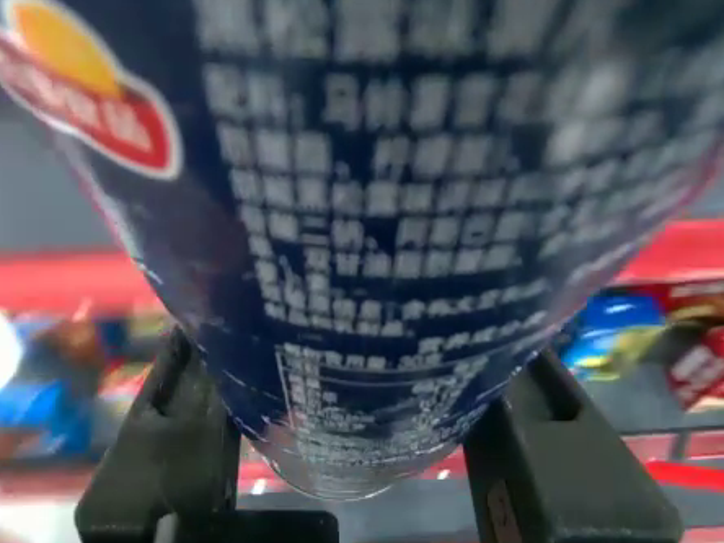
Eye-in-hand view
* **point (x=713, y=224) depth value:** 369 millimeters
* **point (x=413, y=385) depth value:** 60 millimeters
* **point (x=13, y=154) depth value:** 350 millimeters
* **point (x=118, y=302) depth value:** 325 millimeters
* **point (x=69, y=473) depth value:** 591 millimeters
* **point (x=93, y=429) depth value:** 623 millimeters
